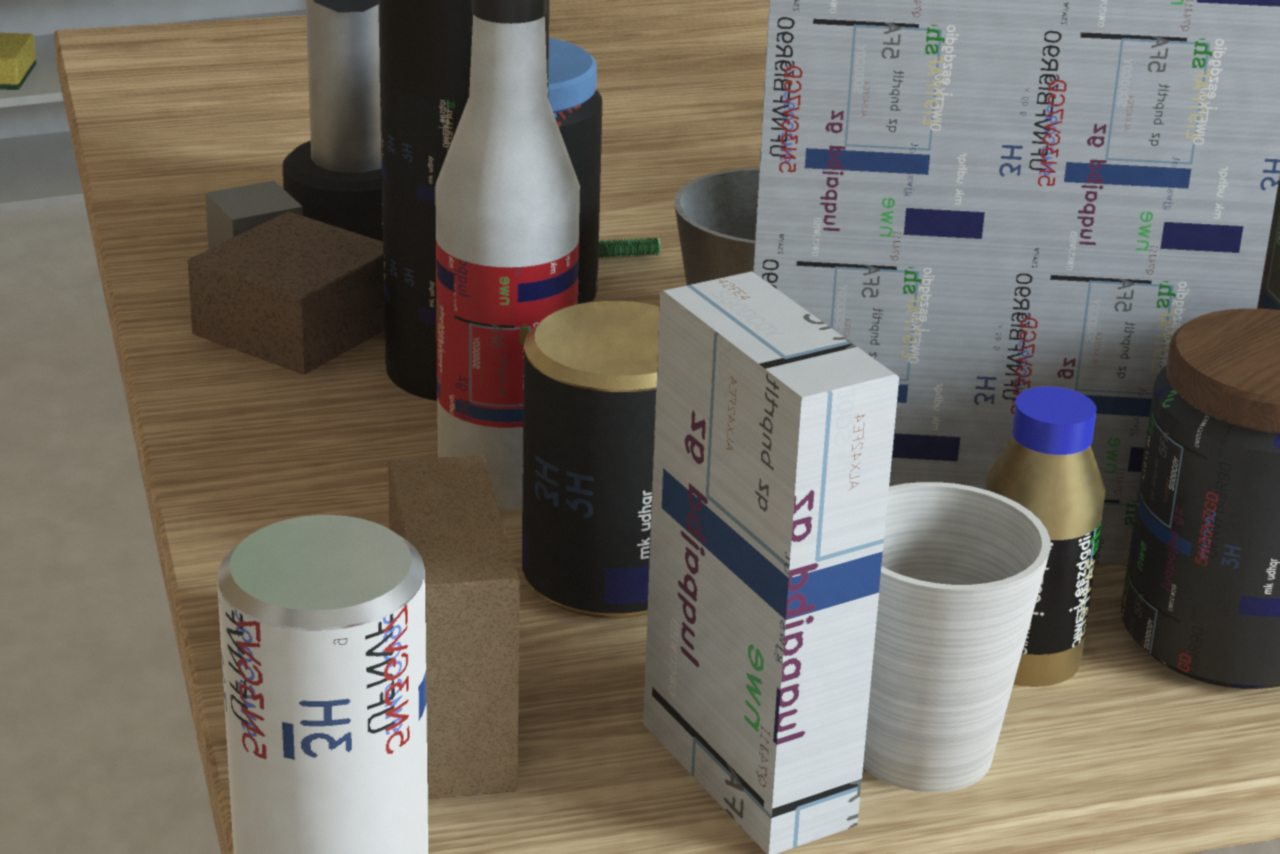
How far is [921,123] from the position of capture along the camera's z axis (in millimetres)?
937

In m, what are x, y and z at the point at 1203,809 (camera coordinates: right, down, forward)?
(0.207, 0.141, 0.893)

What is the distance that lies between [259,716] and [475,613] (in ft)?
0.307

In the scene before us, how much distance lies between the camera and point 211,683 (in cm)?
92.9

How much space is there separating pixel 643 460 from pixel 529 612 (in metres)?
0.087

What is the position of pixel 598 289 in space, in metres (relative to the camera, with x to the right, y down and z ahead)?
(-0.021, -0.071, 1.249)

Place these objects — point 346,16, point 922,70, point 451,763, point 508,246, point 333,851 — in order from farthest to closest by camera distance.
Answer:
point 346,16 > point 508,246 > point 922,70 > point 451,763 > point 333,851

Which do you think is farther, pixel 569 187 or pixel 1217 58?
pixel 569 187

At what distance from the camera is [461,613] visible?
0.834m

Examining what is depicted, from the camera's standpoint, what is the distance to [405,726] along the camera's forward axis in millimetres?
788

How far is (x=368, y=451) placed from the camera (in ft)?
3.583

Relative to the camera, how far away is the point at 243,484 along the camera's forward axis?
1063 millimetres

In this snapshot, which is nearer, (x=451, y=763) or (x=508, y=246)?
(x=451, y=763)

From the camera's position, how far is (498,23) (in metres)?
0.963

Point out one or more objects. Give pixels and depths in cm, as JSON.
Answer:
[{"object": "bottle", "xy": [1070, 514], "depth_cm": 90.9}, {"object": "box", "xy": [289, 292], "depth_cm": 113.9}]

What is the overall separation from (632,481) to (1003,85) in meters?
0.208

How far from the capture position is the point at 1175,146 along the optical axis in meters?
0.935

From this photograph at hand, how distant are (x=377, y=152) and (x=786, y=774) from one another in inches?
21.88
